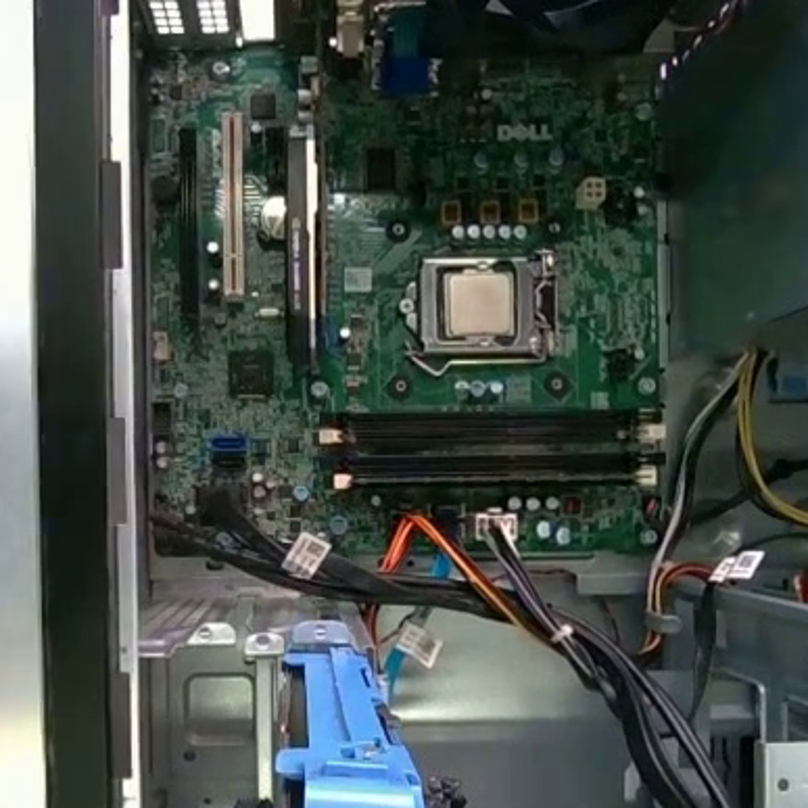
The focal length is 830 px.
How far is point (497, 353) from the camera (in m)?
0.391
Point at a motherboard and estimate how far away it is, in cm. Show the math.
Location: (406, 249)
Edges: (149, 301), (656, 301)
Size in the image = 656 - 149 = 507 px
Real size ≈ 24.3 cm
Distance from the camera = focal length × real size / size in the image = 830 × 24.3 / 507 = 39.8 cm
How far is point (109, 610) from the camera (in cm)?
24.2
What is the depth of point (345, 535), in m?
0.393
